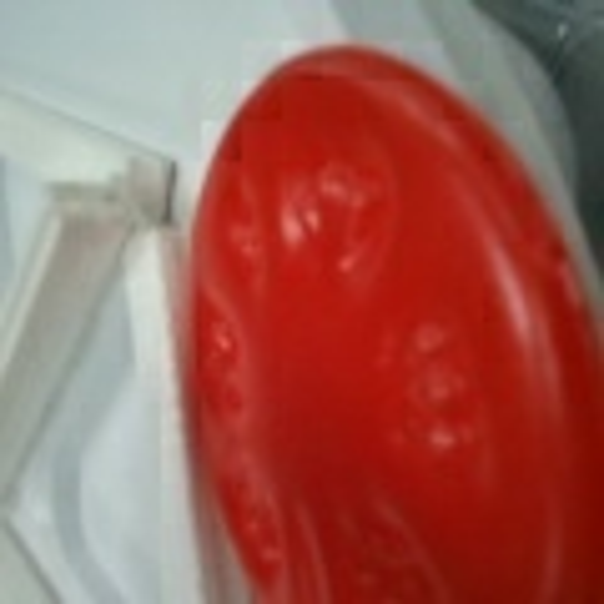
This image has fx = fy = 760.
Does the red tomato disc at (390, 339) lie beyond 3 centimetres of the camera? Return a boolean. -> True
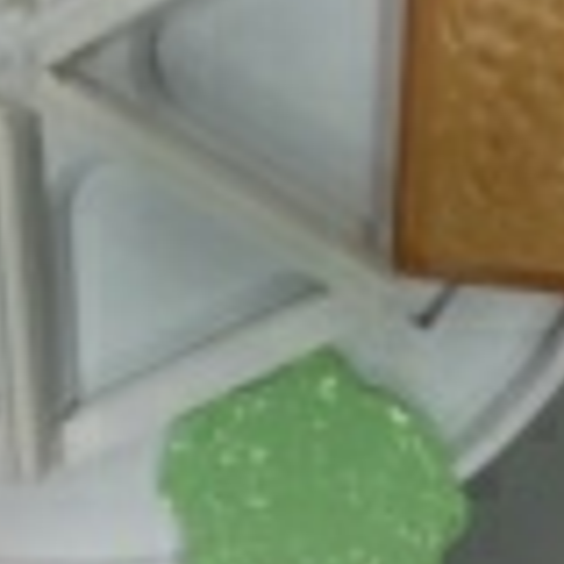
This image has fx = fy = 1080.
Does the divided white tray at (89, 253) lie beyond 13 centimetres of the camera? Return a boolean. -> True
